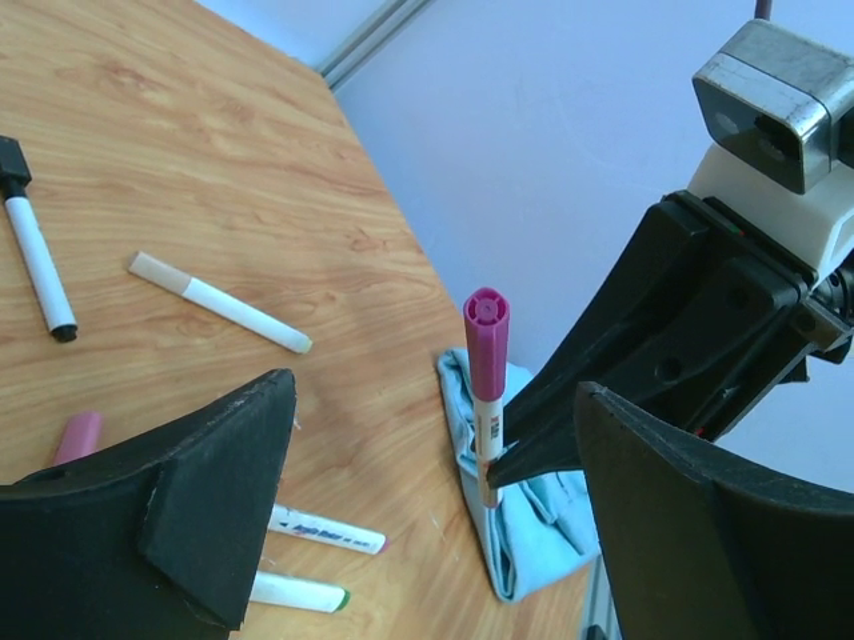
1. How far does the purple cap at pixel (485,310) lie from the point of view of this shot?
About 0.139 meters.
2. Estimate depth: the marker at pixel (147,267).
Looks like 0.276 meters.
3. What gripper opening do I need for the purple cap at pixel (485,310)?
The purple cap at pixel (485,310): about 0.011 meters.
